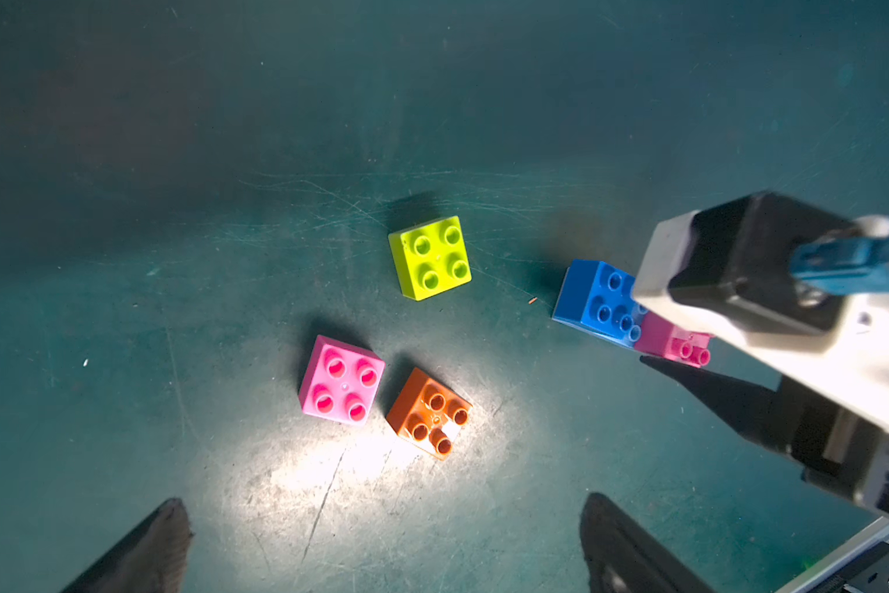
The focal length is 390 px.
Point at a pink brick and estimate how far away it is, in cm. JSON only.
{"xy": [343, 380], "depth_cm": 18.1}
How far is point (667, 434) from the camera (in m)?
0.276
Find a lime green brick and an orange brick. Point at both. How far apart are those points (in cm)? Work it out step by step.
Lime green brick: at (430, 256), depth ≈ 18.7 cm
Orange brick: at (427, 412), depth ≈ 19.6 cm
Difference across the image ≈ 7.3 cm
Depth difference = 19.6 - 18.7 = 0.9 cm
Total distance = sqrt(difference across the image^2 + depth difference^2) = sqrt(7.3^2 + 0.9^2) = 7.4 cm
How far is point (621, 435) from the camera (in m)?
0.262
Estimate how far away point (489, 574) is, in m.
0.242
